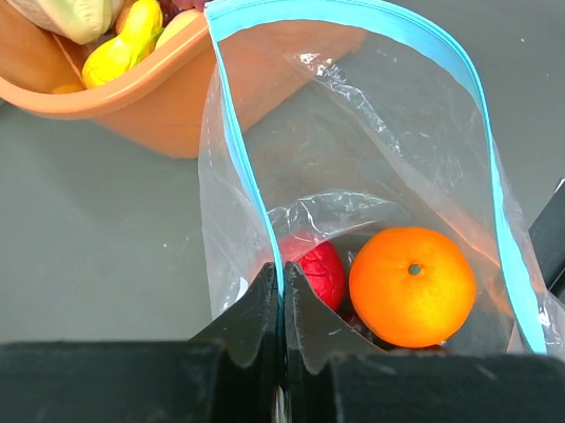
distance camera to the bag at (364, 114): 33.7 centimeters.
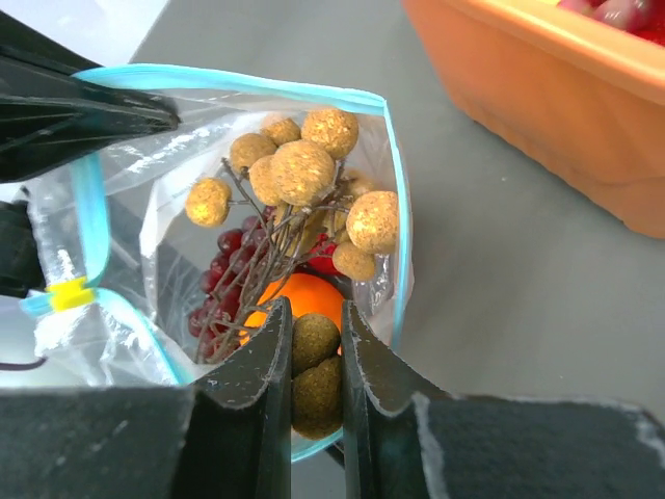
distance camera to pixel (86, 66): 16.0 centimeters.
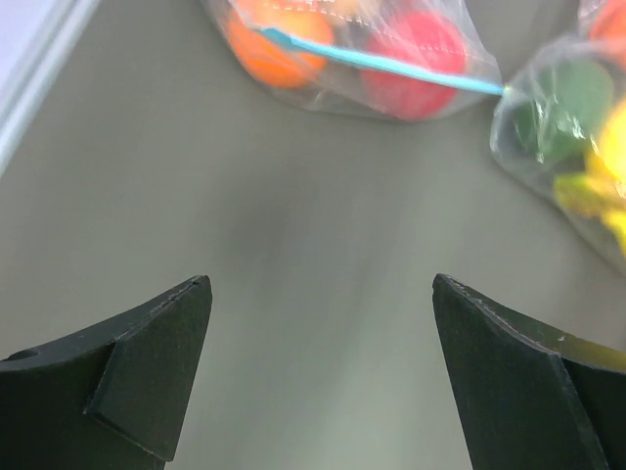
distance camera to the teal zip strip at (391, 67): 24.4 centimeters.
